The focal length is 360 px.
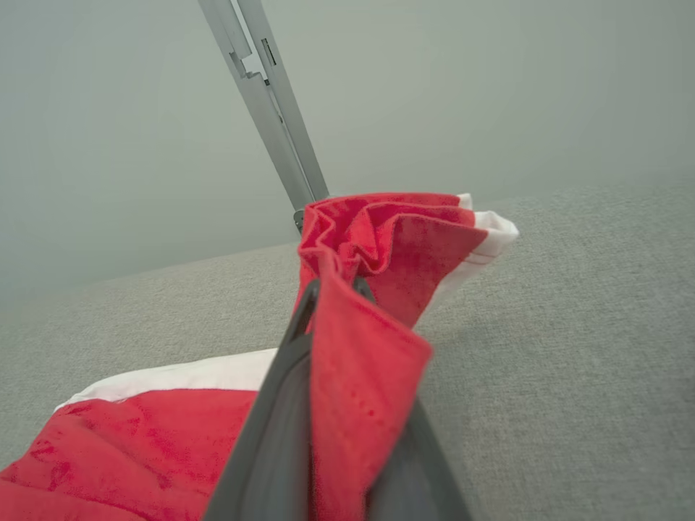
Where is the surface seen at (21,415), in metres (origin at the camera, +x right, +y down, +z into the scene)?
(-0.260, 0.124, 0.259)

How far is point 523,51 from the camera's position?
1.547 feet

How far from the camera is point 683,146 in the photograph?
536 mm

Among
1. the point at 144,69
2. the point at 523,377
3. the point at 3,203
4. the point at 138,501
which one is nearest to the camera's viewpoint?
the point at 138,501

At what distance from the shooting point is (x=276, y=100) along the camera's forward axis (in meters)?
0.534

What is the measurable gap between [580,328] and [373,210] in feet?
0.505

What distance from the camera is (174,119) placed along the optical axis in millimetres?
547

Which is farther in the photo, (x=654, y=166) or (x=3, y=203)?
(x=3, y=203)

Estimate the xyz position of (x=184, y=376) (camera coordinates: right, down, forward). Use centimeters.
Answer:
(-10.3, 7.4, 21.9)

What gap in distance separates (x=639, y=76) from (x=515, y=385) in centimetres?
52.1

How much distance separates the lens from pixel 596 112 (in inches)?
20.26

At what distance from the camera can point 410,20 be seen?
45.6cm

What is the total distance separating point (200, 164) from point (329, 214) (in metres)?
0.564

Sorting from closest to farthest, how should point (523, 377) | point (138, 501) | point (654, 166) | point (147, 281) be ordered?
point (138, 501), point (523, 377), point (147, 281), point (654, 166)

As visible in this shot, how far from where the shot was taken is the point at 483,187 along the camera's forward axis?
0.607 meters

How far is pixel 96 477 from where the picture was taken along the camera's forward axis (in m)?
0.155

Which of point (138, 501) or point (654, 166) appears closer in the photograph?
point (138, 501)

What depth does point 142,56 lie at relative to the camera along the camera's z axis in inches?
19.09

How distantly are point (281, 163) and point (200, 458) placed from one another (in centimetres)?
50.0

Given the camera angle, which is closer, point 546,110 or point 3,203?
point 546,110

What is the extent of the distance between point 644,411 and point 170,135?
0.645 metres

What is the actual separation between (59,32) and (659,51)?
81.3cm

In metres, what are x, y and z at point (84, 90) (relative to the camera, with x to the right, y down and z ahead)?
(-0.412, -0.267, 0.519)
